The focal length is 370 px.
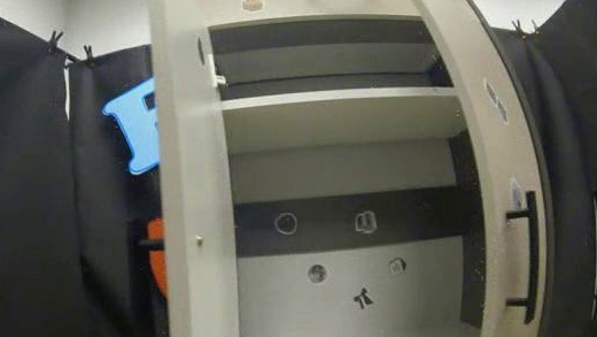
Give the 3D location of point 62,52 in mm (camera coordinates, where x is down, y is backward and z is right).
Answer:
(-485, -1017, -736)

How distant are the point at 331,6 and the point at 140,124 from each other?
780mm

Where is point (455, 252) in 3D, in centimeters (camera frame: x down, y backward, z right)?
(17.5, -72.4, 35.0)

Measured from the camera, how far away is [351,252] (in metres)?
0.701

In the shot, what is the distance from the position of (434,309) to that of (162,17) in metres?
0.750

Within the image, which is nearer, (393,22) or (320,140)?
(393,22)

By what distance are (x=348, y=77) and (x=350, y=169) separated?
216 mm

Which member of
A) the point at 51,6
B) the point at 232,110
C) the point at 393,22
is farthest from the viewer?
the point at 51,6

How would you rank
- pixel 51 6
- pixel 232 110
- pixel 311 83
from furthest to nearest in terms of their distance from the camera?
pixel 51 6 → pixel 311 83 → pixel 232 110

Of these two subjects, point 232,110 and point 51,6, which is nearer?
point 232,110

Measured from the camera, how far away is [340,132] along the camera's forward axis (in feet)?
2.158

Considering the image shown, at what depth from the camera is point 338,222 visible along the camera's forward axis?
70.7 centimetres

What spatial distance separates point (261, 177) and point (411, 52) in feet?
1.358

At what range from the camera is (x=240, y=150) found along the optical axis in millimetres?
690

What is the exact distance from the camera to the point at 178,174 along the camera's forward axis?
20.1cm

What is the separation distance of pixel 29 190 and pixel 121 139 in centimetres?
36.8

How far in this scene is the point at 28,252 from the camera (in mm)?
724

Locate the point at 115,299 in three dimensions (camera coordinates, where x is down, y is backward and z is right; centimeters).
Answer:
(45.2, -95.9, -53.9)

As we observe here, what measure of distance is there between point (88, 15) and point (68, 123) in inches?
41.28

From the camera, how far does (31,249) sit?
0.741 m

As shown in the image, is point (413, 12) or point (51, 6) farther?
point (51, 6)

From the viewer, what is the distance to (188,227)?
0.668ft

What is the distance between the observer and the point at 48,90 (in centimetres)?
92.2
